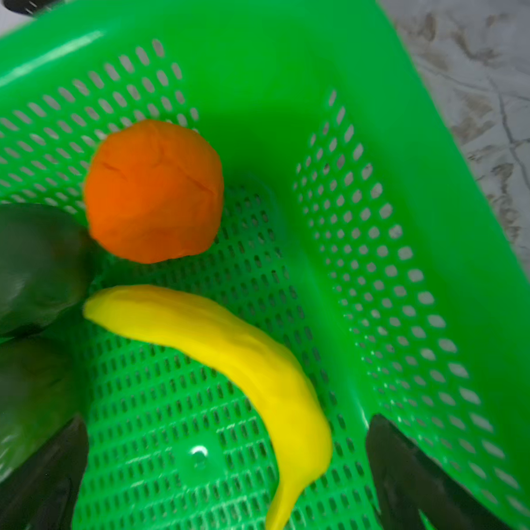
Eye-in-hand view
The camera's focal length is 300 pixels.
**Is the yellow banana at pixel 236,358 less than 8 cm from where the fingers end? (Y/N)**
Y.

